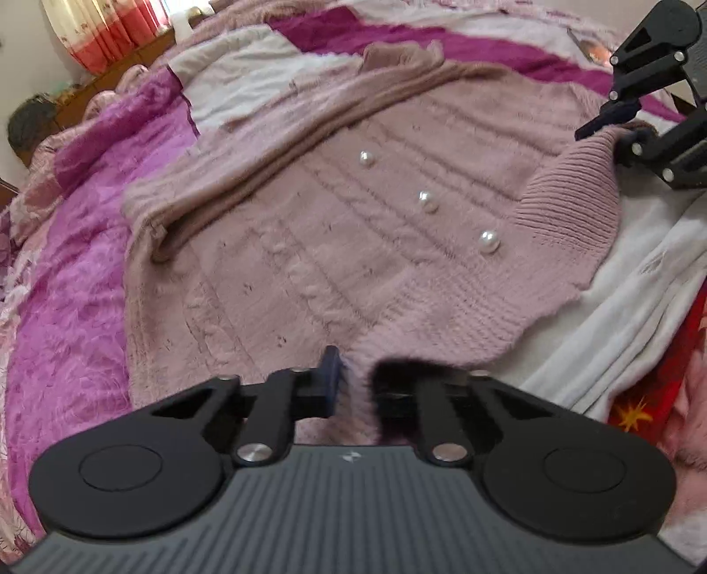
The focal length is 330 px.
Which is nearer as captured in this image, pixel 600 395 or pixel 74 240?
pixel 600 395

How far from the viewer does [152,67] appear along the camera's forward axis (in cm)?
86.2

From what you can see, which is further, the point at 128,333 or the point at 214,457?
the point at 128,333

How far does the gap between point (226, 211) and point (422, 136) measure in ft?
0.603

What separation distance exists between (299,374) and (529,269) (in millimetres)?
126

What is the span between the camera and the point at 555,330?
12.3 cm

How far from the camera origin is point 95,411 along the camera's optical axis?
0.168 meters

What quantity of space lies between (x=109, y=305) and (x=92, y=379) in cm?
7.5

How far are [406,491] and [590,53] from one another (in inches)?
25.02

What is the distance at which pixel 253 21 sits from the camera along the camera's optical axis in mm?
709

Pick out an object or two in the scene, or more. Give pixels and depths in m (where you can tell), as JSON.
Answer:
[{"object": "dusty-pink cable-knit cardigan", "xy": [309, 247]}, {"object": "red patterned cloth", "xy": [650, 397]}, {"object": "white garment", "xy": [619, 318], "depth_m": 0.101}]

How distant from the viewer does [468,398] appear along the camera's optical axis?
87 millimetres

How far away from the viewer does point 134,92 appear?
63.7 centimetres

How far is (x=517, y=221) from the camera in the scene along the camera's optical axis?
0.182m

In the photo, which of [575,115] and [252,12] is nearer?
[575,115]

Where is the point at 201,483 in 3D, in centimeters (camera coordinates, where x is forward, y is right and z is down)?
(4.7, -2.8, 3.7)

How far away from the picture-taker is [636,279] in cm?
10.6

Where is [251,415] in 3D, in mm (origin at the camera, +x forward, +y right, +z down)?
(73, -25, 34)
